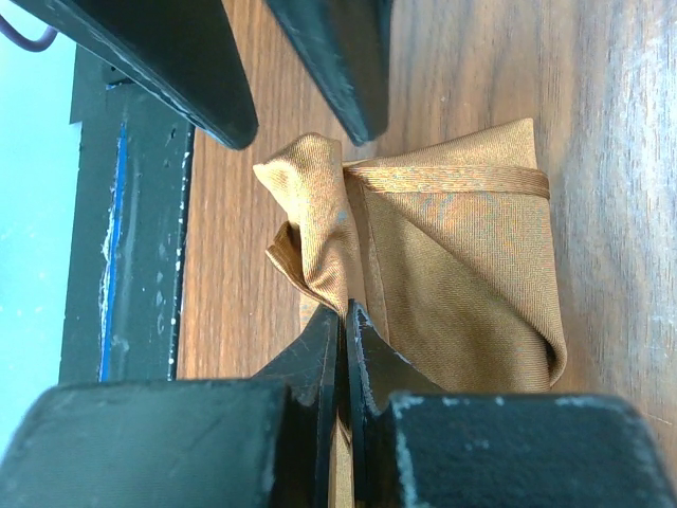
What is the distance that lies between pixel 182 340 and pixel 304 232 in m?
0.141

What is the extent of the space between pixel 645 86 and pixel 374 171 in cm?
9.1

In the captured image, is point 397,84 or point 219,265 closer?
point 397,84

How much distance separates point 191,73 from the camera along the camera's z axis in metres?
0.105

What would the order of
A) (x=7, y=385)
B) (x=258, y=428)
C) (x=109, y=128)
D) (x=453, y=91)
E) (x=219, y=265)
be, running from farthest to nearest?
(x=7, y=385), (x=109, y=128), (x=219, y=265), (x=453, y=91), (x=258, y=428)

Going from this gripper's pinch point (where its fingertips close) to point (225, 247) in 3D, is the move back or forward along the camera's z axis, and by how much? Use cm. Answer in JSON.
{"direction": "forward", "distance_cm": 7.1}

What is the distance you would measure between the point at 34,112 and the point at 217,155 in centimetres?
21.4

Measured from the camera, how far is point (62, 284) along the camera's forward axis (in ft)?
0.953

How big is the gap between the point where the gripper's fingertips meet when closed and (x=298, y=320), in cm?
4.9

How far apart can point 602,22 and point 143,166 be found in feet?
0.803

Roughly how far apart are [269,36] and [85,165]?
166mm

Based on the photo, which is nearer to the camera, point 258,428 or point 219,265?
point 258,428

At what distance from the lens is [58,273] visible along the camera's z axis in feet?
0.964

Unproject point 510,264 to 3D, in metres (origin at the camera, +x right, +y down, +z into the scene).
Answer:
(0.049, 0.001, 0.124)

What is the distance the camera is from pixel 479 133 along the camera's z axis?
0.453 ft

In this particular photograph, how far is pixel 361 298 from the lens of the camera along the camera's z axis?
0.460 ft

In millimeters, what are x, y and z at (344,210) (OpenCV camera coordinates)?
(-1, -16, 128)

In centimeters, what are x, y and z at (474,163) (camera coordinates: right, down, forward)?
(4.1, -3.1, 13.3)

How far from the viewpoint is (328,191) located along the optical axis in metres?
0.126

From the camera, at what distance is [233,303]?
214 millimetres

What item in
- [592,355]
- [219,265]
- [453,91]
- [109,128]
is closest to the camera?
[592,355]

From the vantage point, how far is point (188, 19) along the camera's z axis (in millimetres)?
103

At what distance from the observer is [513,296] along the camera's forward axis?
4.93 inches

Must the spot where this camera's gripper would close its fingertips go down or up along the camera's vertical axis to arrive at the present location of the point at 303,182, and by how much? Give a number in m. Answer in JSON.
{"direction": "up", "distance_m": 0.041}

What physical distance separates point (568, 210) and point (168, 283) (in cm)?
20.6

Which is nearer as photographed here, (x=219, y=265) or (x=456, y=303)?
(x=456, y=303)

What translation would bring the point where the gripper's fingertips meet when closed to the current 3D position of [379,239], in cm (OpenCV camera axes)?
(1.3, -2.6, 0.3)
